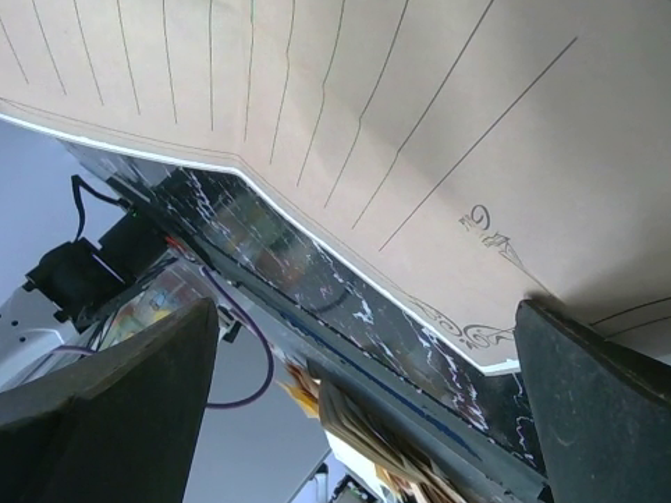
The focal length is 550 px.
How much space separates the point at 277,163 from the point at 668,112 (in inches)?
5.55

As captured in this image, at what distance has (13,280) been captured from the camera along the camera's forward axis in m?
0.891

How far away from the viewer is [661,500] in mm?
73

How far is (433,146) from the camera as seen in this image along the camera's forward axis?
118mm

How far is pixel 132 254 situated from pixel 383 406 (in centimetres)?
32.4

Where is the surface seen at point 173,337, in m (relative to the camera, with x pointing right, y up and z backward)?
(-0.034, -0.018, -0.119)

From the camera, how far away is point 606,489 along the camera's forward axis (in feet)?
0.298

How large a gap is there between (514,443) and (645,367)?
22.0 cm

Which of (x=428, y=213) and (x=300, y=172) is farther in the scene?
(x=300, y=172)

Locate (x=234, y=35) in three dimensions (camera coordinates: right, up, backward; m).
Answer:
(-0.027, 0.058, -0.146)

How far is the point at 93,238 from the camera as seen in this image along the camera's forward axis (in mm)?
712

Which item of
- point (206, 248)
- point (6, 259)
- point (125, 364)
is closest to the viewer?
point (125, 364)

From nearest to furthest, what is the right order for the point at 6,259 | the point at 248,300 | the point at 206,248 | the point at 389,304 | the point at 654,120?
the point at 654,120, the point at 389,304, the point at 206,248, the point at 248,300, the point at 6,259

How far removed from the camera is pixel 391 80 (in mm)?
110

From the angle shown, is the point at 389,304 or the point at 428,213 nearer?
the point at 428,213

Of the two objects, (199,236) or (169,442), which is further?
(199,236)

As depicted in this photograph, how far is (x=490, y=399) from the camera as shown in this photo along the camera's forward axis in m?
0.252

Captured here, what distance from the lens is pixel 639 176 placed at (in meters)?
0.083

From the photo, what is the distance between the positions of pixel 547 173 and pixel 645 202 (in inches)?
0.71

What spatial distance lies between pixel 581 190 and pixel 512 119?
1.8 cm

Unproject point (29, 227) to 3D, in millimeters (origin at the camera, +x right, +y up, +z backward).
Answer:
(-474, 37, -875)

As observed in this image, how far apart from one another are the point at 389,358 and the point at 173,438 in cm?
24.4

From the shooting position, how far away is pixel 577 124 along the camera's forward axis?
0.084 meters
